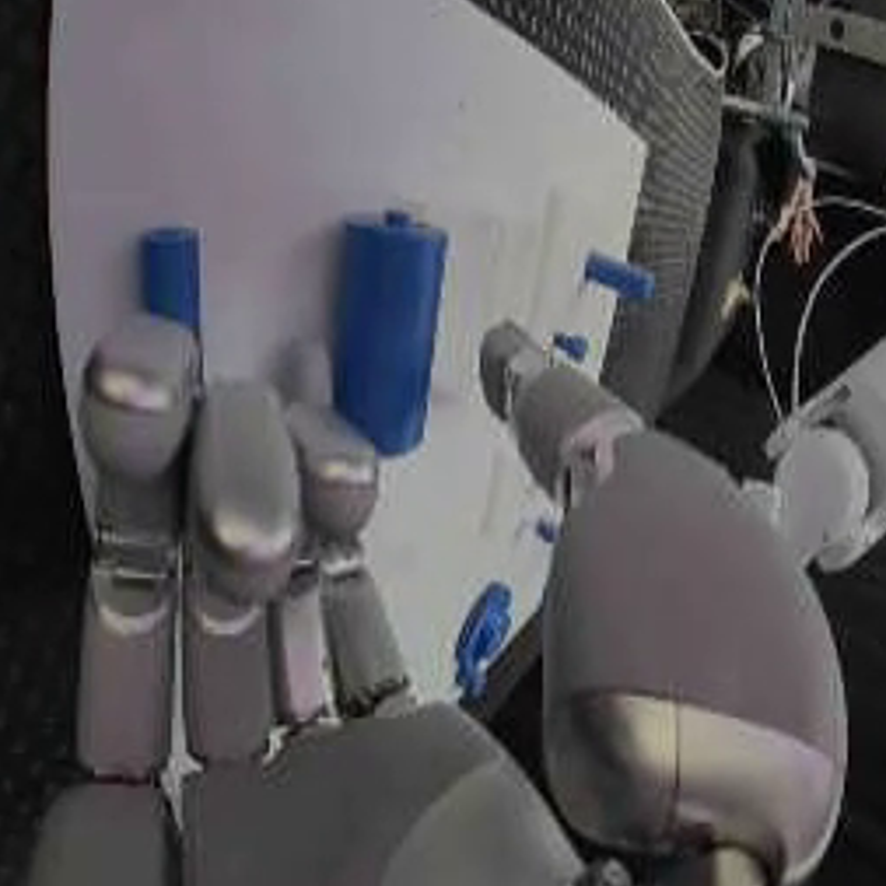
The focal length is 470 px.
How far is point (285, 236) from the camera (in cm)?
13.1
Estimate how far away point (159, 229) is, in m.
0.10
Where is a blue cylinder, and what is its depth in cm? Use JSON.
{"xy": [393, 264], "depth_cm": 12.9}
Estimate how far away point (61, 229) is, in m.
0.09
